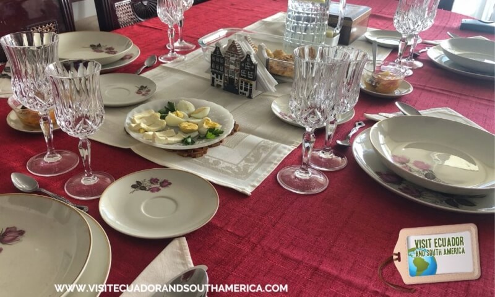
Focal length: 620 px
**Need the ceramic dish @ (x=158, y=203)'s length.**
6.6 inches

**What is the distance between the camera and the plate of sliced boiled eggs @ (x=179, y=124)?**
41.5 inches

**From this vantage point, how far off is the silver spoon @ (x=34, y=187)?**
35.4 inches

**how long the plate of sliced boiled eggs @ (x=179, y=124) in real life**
7.2 inches

